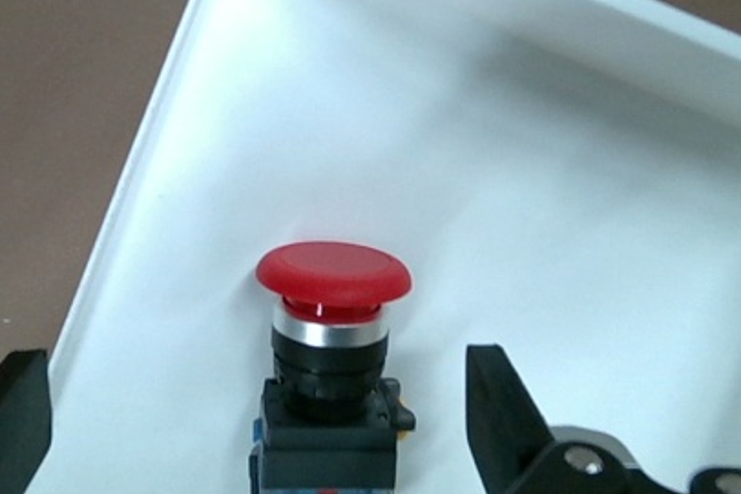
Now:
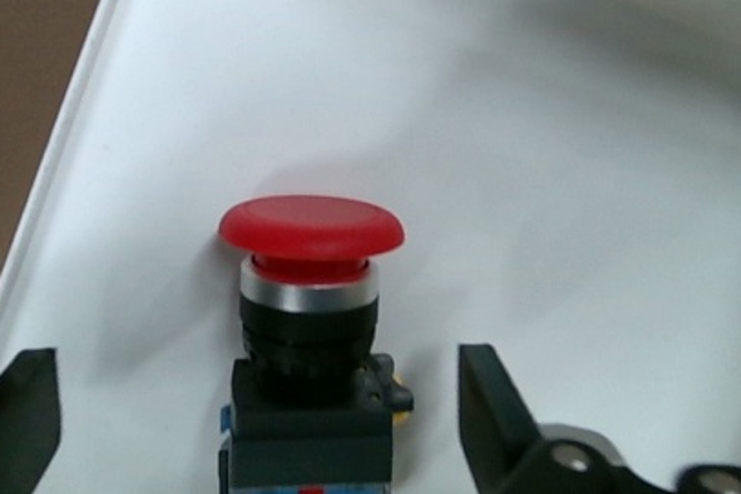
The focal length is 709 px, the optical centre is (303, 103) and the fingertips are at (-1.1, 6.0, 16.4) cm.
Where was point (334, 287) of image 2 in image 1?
[352, 326]
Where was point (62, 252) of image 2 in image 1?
[122, 283]
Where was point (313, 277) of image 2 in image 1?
[333, 319]
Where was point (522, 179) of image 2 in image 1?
[519, 229]
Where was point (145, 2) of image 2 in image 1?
[197, 75]
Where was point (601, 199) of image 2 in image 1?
[588, 248]
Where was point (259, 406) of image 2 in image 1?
[286, 421]
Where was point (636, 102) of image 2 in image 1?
[620, 165]
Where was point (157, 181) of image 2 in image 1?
[204, 227]
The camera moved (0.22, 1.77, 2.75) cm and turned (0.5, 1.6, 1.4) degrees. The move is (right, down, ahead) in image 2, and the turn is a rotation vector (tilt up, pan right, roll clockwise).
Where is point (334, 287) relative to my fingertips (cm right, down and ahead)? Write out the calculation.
In image 1: (352, 326)
Lens distortion: small
Corrected for the turn = (352, 326) rotated by (-0.5, -1.6, -1.4) degrees = (338, 331)
Parallax in y = 331 − 287 = 44 px
Pixels from centre = 331 − 103 = 228 px
Depth = (focal length × move down − pixels from centre × move ahead) ÷ parallax = (709 × 1.77 − 228 × 2.75) ÷ 44 = (1254.93 − 627) ÷ 44 = 627.93 ÷ 44 = 14.3 cm
Right of the camera = (x − centre x) × depth ÷ focal length = (334 − 303) × 14.3 ÷ 709 = 0.6 cm
Down from the camera = (y − centre y) × depth ÷ focal length = (287 − 103) × 14.3 ÷ 709 = 3.7 cm
Offset = (right, down, depth) − fingertips = (0.6, 3.7, 14.3) − (-1.1, 6.0, 16.4) = (1.7, -2.3, -2.1) cm
Is that point where the fingertips would close? no
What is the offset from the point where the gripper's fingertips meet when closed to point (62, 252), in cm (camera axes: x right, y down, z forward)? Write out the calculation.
In image 1: (122, 283)
Lens distortion: small
Corrected for the turn = (122, 283) rotated by (-0.5, -1.6, -1.4) degrees = (105, 296)
Parallax in y = 296 − 252 = 44 px
Pixels from centre = 296 − 103 = 193 px
Depth = (focal length × move down − pixels from centre × move ahead) ÷ parallax = (709 × 1.77 − 193 × 2.75) ÷ 44 = (1254.93 − 530.75) ÷ 44 = 724.18 ÷ 44 = 16.5 cm
Right of the camera = (x − centre x) × depth ÷ focal length = (62 − 303) × 16.5 ÷ 709 = -5.6 cm
Down from the camera = (y − centre y) × depth ÷ focal length = (252 − 103) × 16.5 ÷ 709 = 3.5 cm
Offset = (right, down, depth) − fingertips = (-5.6, 3.5, 16.5) − (-1.1, 6.0, 16.4) = (-4.5, -2.5, 0.1) cm
Is that point where the fingertips would close? no
